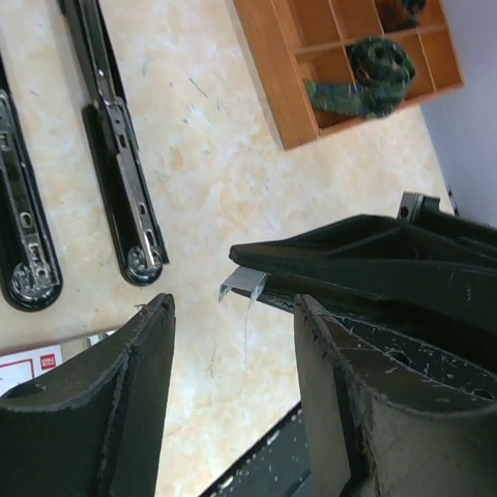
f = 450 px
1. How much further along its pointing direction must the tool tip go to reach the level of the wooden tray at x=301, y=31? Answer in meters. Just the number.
0.428
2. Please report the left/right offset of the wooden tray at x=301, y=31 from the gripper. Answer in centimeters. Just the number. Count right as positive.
7.5
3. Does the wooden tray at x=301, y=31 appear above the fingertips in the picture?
yes
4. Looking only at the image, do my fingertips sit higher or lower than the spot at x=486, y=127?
lower
